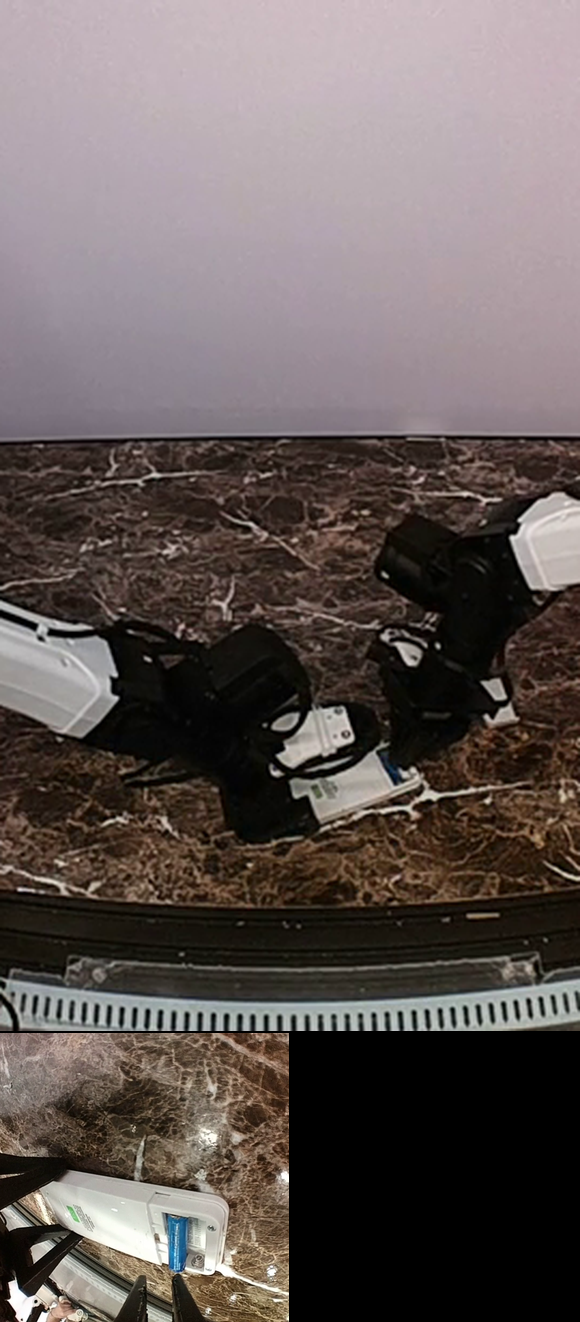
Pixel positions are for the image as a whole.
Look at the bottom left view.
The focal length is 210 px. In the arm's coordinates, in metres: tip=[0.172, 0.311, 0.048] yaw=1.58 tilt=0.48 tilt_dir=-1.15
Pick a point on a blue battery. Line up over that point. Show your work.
Blue battery: at (176, 1242)
Going straight down, the gripper lands at: (173, 1255)
Offset right in the picture ≈ 0.000 m
Offset up in the picture ≈ 0.011 m
Picture right, in the arm's axes = (cos(yaw), sin(yaw)) = (cos(1.58), sin(1.58)) = (-0.009, 1.000)
Picture up, in the arm's axes = (-sin(yaw), cos(yaw)) = (-1.000, -0.009)
Move = offset right * picture right + offset up * picture up = 0.000 * (-0.009, 1.000) + 0.011 * (-1.000, -0.009) = (-0.011, 0.000) m
Goal = tip + move = (0.172, 0.311) + (-0.011, 0.000) = (0.161, 0.311) m
Length of the move = sqrt((-0.011)^2 + 0.000^2) = 0.011 m
Lined up already (within 0.02 m)? 0.011 < 0.02, so yes
